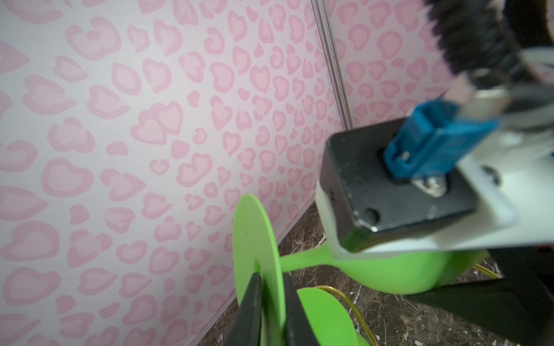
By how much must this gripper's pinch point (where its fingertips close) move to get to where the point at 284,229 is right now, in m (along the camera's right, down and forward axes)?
(0.051, 0.151, 0.634)

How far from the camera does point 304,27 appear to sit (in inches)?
25.04

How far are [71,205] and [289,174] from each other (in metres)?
0.566

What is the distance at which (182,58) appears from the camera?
1.488 ft

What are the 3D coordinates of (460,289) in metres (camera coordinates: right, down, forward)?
(0.096, 0.055, 0.097)

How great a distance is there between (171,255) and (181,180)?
18.5 centimetres

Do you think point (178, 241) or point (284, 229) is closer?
point (178, 241)

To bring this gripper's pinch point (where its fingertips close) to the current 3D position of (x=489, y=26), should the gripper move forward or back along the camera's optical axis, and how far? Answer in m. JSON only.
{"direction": "back", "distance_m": 0.059}

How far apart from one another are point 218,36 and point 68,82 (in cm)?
32.1

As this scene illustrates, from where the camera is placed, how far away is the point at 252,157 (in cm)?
60.6

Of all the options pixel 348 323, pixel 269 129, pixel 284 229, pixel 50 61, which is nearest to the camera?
pixel 348 323

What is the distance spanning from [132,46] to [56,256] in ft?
1.369

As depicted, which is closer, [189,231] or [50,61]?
[50,61]

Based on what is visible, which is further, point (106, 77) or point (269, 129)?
point (269, 129)

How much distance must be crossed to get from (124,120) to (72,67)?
0.356 feet

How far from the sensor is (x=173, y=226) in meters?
0.497

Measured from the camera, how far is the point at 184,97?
0.469 meters

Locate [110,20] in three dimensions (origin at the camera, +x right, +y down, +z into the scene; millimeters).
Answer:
(-308, -275, 372)

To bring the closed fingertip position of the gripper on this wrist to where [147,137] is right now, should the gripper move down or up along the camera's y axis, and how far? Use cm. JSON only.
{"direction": "up", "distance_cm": 12.4}

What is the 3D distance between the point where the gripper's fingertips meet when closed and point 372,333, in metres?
0.460

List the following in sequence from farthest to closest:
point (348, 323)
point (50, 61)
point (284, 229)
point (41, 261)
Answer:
point (284, 229)
point (41, 261)
point (50, 61)
point (348, 323)

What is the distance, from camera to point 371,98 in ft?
2.364

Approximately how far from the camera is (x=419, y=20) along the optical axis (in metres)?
0.508

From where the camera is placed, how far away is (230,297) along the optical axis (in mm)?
610

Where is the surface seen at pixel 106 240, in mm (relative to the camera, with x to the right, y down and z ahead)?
(-355, 138, 418)

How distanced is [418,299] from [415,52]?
26.20 inches

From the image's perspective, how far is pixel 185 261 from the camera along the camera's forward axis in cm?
52.8
